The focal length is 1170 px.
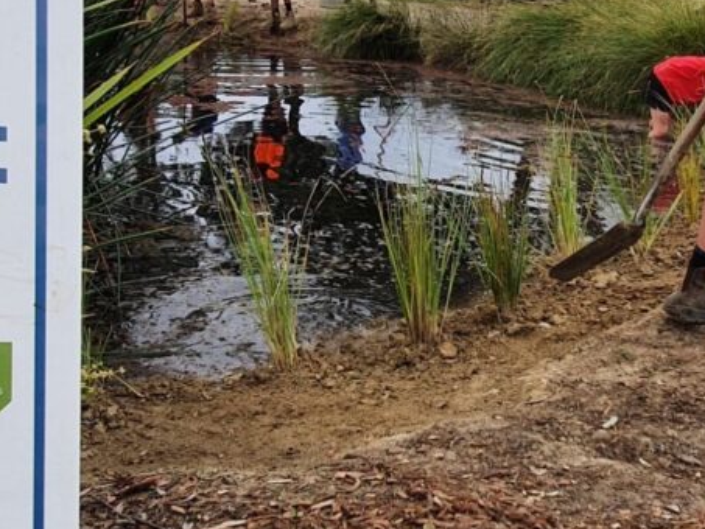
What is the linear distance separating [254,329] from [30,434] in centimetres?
287

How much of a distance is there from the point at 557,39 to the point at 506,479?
398 inches

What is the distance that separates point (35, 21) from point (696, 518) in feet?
4.99

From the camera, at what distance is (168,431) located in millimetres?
3118

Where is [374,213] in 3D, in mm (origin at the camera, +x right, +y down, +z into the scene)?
(110, -278, 6509)

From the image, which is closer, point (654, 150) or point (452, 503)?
point (452, 503)

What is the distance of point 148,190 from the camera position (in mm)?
5962

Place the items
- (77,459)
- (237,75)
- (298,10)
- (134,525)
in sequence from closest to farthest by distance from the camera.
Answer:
(77,459)
(134,525)
(237,75)
(298,10)

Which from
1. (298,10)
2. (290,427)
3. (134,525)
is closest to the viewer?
(134,525)

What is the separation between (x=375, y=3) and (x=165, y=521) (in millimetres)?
12238

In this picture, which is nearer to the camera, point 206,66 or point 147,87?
point 147,87

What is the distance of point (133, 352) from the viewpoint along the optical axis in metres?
4.16

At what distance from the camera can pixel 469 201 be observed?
6.02 metres

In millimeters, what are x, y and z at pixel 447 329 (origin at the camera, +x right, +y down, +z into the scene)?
(329, 231, 4208)

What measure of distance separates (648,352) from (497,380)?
42cm

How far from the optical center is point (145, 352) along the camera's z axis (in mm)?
4179

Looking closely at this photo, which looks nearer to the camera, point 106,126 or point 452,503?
point 452,503

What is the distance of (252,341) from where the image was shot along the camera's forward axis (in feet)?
14.3

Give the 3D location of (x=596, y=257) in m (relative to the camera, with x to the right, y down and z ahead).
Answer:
(0.90, -0.02, 4.50)

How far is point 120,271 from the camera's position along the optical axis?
442cm

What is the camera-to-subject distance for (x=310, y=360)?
398cm

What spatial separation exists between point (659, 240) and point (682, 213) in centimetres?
44

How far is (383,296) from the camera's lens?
5.02m
